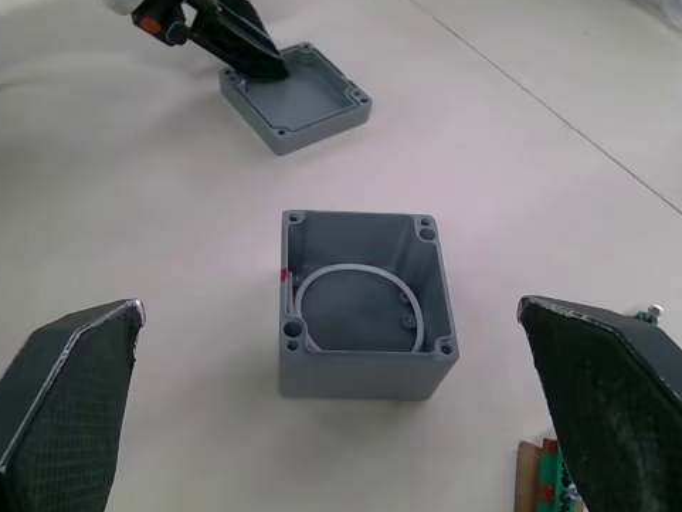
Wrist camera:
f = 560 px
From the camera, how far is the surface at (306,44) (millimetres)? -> about 391 mm
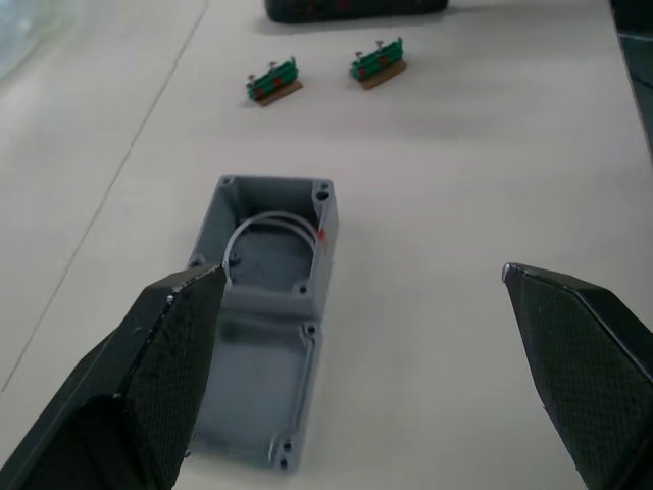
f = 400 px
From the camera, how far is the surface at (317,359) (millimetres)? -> about 225 mm
